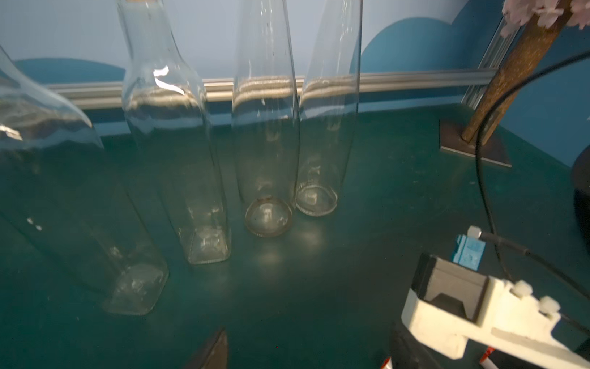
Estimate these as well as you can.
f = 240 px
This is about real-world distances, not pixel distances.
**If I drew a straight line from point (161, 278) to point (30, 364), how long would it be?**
roughly 11.5cm

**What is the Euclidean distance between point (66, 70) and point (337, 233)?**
roughly 49.9cm

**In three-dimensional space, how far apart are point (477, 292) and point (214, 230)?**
roughly 23.3cm

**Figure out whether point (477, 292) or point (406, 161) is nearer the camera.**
point (477, 292)

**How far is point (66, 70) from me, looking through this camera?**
roughly 42.0cm

